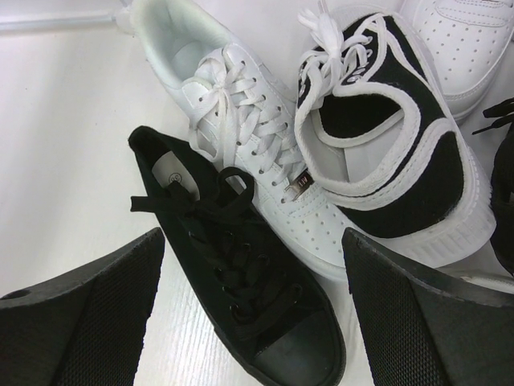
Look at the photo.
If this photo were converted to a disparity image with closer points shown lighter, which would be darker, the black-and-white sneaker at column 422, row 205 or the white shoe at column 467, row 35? The white shoe
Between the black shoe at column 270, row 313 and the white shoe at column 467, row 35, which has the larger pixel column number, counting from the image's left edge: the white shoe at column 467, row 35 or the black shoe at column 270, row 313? The white shoe
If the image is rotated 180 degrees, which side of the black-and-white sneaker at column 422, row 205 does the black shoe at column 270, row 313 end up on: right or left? Right
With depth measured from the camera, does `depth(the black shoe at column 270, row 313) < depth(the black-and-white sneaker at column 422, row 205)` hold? No
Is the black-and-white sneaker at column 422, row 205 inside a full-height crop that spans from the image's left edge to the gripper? No
